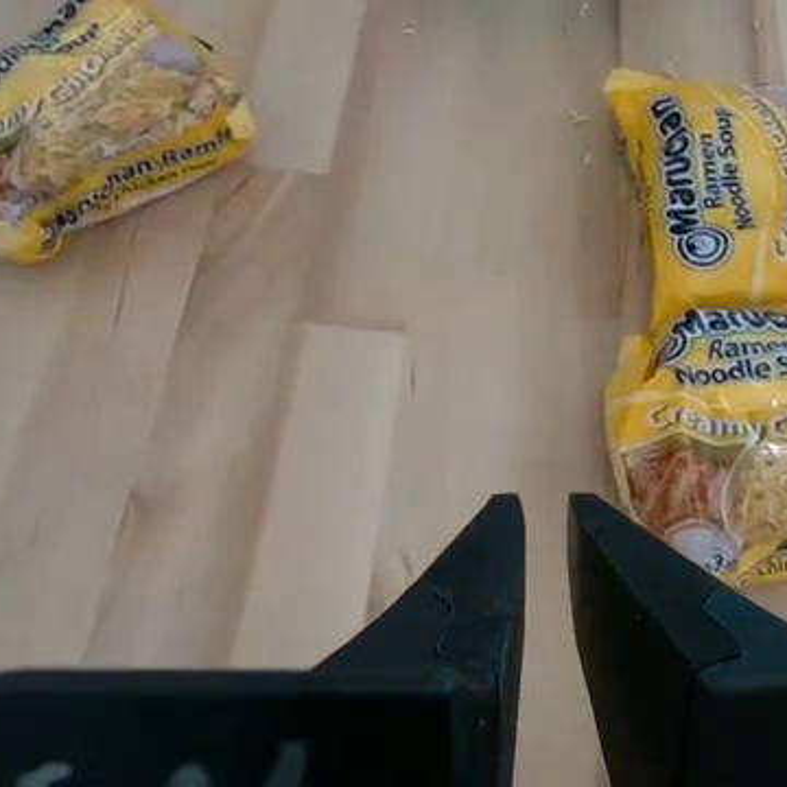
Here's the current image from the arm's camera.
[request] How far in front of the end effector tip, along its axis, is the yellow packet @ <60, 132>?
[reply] Around 19.8 cm to go.
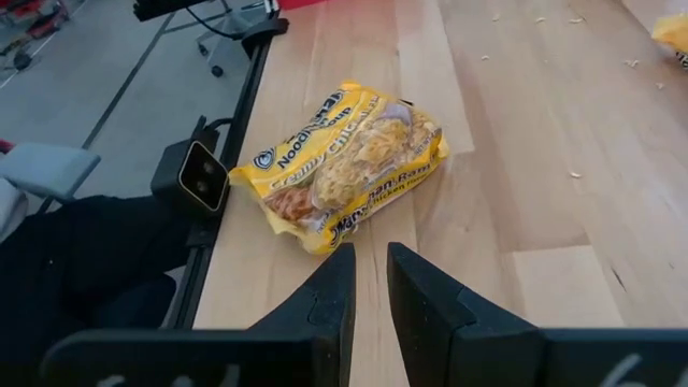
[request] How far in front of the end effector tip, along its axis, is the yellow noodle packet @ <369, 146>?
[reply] Around 12.1 cm to go.
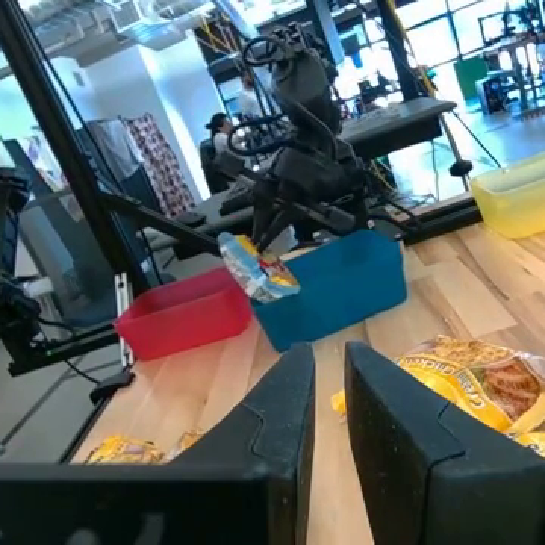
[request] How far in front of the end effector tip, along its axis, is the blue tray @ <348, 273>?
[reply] Around 41.5 cm to go.
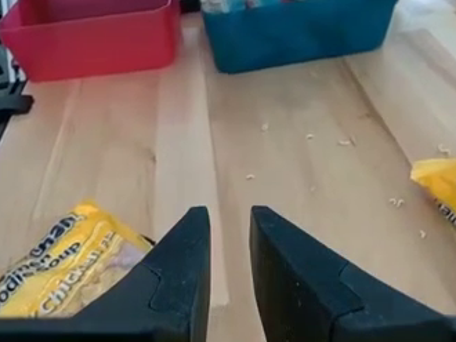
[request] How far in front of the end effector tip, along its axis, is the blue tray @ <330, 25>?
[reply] Around 34.7 cm to go.
